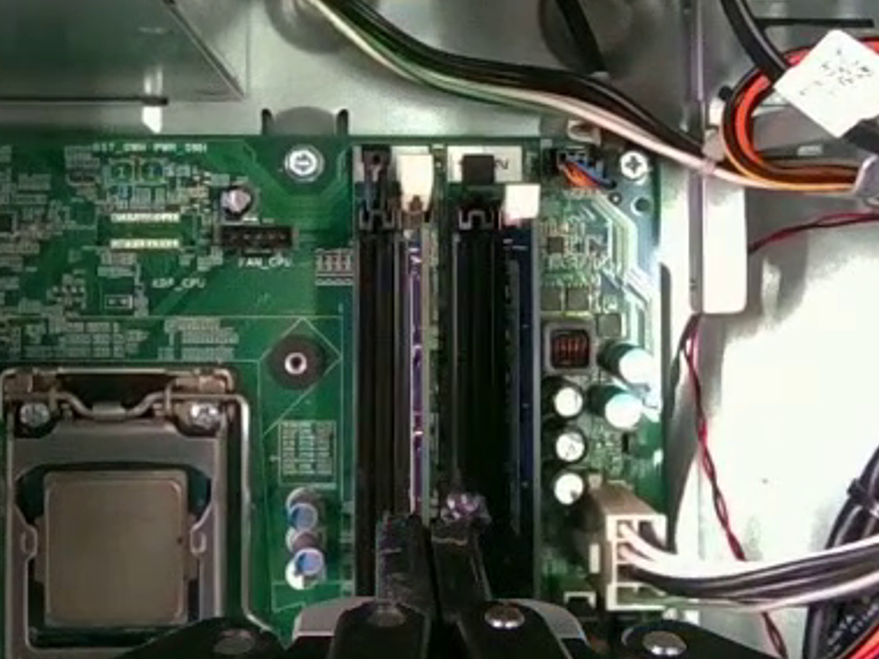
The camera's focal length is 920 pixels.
**Question:** If the camera swivels sideways, in which direction, right or left, is the processor socket lost before it is ever centred?
A) right B) left
**Answer:** A

**Question:** If arms enter from the left and right edges of the photo and the nearer arm always does the grasp, should the left arm take the processor socket?
A) no B) yes
**Answer:** B

